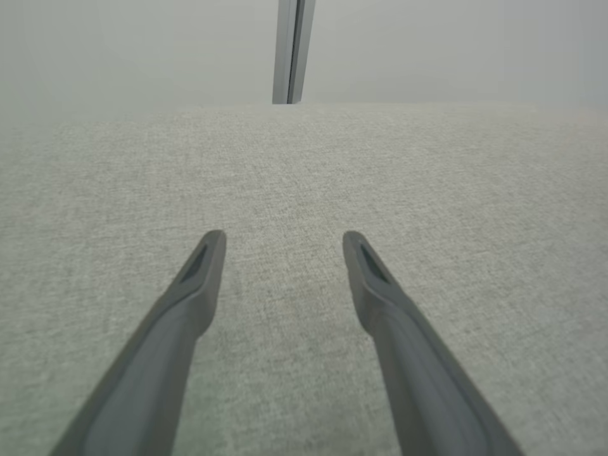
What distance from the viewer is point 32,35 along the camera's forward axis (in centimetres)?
40.5

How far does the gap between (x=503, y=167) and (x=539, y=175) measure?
26 millimetres

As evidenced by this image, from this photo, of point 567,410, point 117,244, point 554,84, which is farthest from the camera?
point 554,84

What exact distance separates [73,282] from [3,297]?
0.024 metres

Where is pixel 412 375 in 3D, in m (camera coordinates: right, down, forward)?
(0.022, 0.030, 0.064)

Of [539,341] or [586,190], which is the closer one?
[539,341]

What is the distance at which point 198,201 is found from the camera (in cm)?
15.9

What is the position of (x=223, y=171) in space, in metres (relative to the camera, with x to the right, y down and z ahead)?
(-0.047, -0.033, 0.181)

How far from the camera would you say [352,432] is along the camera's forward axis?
0.304 ft

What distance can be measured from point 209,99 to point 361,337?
1.755 ft

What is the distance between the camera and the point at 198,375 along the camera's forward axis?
0.098 meters

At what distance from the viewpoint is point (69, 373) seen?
0.094 m

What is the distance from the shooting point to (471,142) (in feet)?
0.814

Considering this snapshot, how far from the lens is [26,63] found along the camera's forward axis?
0.425m

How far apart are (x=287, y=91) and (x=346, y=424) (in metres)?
0.589

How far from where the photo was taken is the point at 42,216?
0.459 feet

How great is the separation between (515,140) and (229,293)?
10.71 inches

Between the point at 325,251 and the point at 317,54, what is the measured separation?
1.749 feet

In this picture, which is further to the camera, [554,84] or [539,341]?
[554,84]

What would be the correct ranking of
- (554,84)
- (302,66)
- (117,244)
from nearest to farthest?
(117,244), (302,66), (554,84)

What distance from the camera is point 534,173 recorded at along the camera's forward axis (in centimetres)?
22.1

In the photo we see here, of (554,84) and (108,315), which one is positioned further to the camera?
(554,84)

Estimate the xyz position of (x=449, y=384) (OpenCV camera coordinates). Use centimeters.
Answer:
(2.8, 3.0, 6.1)
